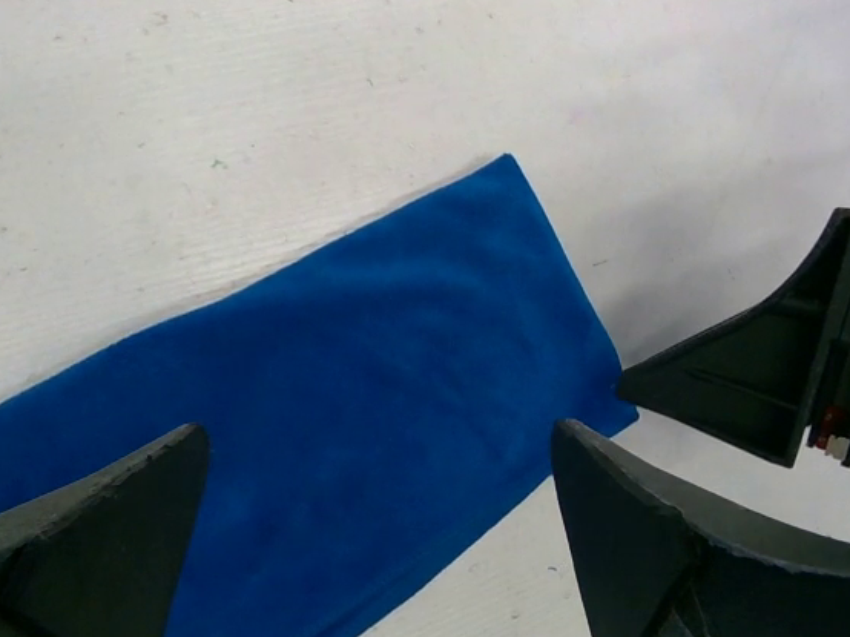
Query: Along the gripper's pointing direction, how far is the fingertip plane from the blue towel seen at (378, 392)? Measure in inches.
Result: I'd say 3 in.
